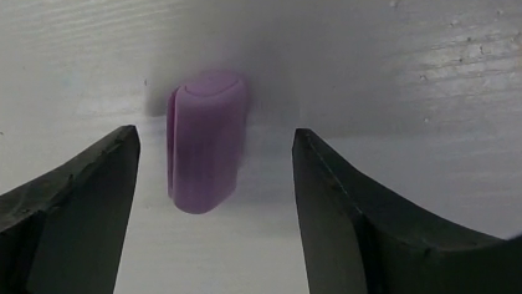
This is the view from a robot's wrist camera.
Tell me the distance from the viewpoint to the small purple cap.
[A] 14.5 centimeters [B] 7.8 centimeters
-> [A] 14.5 centimeters
